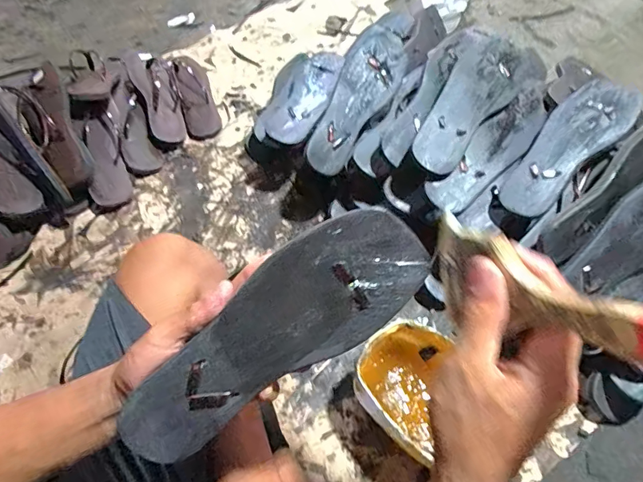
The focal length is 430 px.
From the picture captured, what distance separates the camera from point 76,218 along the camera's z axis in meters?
0.778

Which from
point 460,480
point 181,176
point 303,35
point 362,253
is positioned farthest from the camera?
point 303,35

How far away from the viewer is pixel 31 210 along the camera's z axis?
0.707 meters

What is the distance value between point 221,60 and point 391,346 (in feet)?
2.485

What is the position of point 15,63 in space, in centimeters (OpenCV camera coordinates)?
(-73.3, -42.6, 105.6)

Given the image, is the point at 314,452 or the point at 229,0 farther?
the point at 229,0

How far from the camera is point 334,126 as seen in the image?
2.159ft

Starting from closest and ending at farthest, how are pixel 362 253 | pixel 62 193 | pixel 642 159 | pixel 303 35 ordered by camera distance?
pixel 362 253 < pixel 642 159 < pixel 62 193 < pixel 303 35

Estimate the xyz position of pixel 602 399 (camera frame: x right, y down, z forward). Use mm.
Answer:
(373, 211, 560)

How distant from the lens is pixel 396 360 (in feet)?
1.935

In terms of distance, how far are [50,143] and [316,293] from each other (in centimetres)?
63.9

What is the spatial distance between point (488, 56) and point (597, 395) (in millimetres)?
495

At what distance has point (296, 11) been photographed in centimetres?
106.5

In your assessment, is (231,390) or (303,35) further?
(303,35)

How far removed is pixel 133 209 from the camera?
0.778 meters

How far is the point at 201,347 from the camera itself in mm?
310

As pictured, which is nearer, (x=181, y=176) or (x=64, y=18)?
(x=181, y=176)

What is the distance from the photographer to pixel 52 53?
106.1 cm

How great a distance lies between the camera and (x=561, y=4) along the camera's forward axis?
106.5cm

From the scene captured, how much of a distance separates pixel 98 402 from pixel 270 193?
504 millimetres

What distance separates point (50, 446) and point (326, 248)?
25.9cm

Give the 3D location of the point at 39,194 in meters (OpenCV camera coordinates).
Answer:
(-0.450, -0.075, 0.704)

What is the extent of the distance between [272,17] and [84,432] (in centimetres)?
100.8
